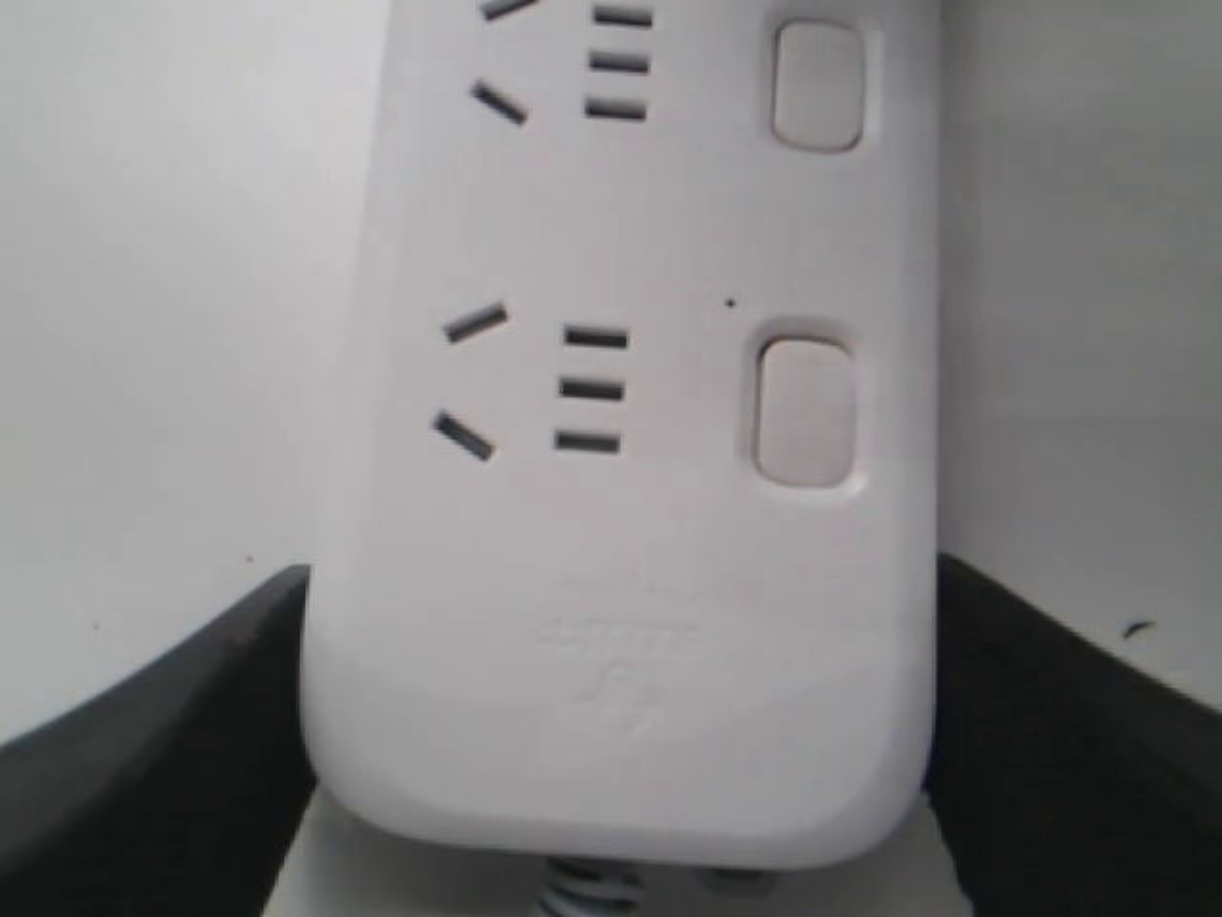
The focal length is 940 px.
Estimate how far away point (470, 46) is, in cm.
11.8
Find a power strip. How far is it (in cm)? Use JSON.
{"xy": [621, 619], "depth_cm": 10.3}
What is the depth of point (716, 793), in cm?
10.0
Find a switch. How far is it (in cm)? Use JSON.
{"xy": [808, 390], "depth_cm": 11.0}
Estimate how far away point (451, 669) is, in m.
0.100
